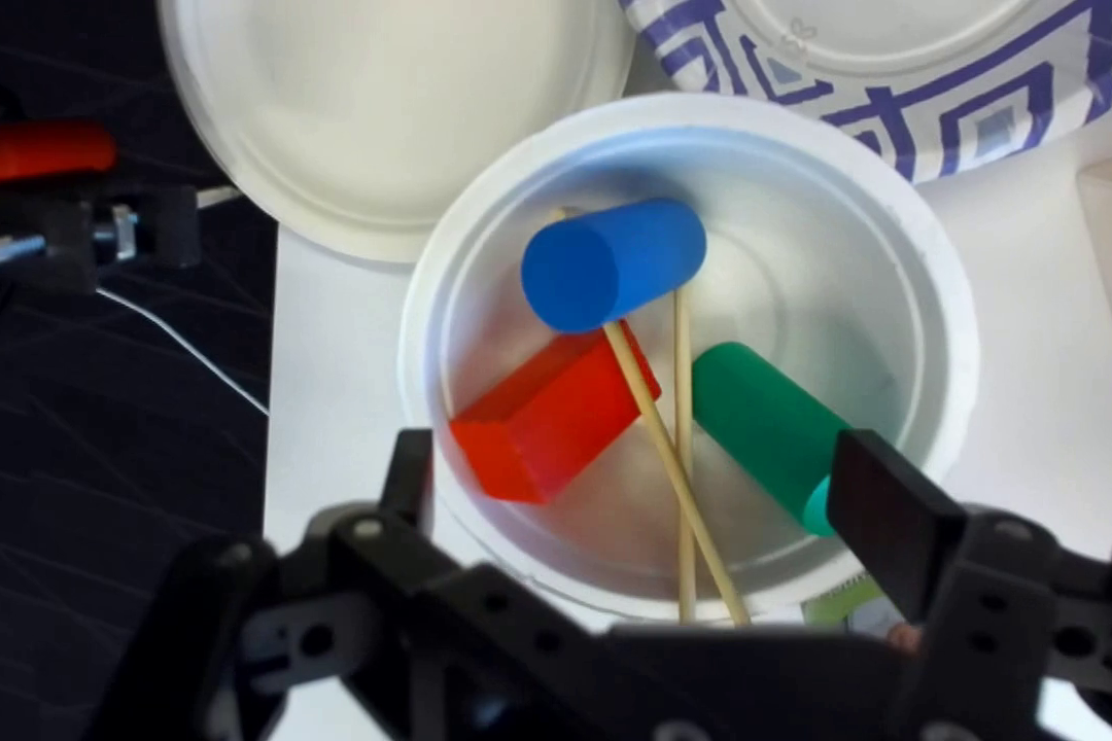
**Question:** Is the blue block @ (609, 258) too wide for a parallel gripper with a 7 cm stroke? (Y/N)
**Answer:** N

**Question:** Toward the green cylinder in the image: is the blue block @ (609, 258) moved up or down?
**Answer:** down

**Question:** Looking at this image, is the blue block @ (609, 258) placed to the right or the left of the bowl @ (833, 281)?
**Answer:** left

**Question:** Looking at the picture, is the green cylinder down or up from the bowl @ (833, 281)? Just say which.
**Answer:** down

